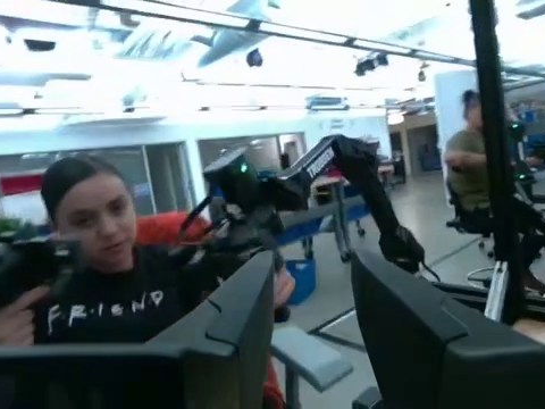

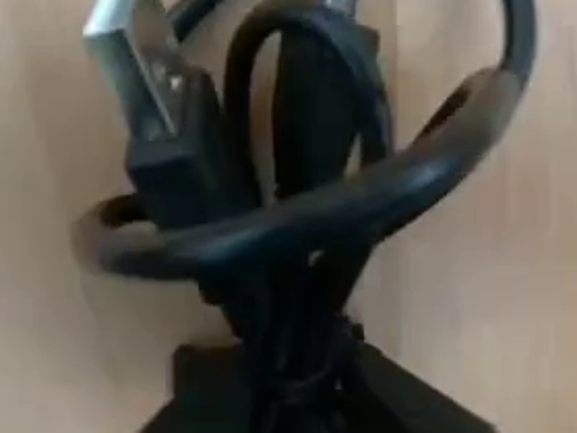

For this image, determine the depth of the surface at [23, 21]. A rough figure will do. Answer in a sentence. The scene depth at the surface at [23, 21] is 7 centimetres.
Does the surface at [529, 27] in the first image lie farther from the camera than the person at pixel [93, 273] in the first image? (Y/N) Y
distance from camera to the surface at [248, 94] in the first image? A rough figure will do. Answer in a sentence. From the look of it, the surface at [248, 94] in the first image is 524 centimetres from the camera.
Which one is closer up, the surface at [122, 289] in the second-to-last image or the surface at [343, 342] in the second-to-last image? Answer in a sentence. Of the surface at [122, 289] in the second-to-last image and the surface at [343, 342] in the second-to-last image, the shallower in depth is the surface at [122, 289] in the second-to-last image.
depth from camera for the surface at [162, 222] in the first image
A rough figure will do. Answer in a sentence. From the lens, the surface at [162, 222] in the first image is about 96 centimetres away.
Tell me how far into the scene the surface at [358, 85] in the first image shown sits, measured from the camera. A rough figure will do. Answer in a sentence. Measured from the camera, the surface at [358, 85] in the first image shown is 545 centimetres away.
